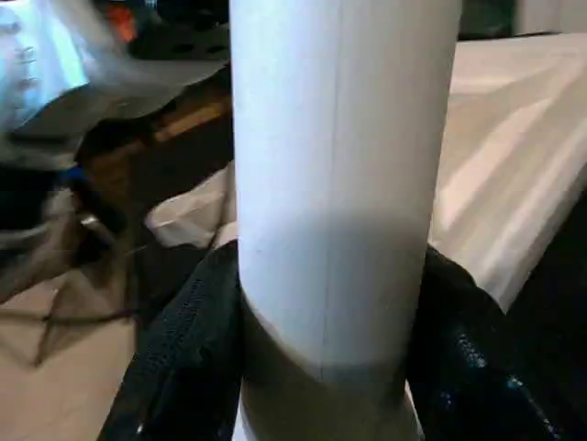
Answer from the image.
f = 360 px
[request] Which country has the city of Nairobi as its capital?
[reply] Nairobi is the capital of Kenya.
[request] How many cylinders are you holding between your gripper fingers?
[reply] Just one
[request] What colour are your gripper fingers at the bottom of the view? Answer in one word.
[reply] Black
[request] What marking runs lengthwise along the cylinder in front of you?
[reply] A thin, faint straight line runs along its length.
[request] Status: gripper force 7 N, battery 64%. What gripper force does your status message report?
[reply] 7 N
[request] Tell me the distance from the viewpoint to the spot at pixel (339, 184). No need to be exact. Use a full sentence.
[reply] The range from the camera to the spot at pixel (339, 184) is 6 centimetres.
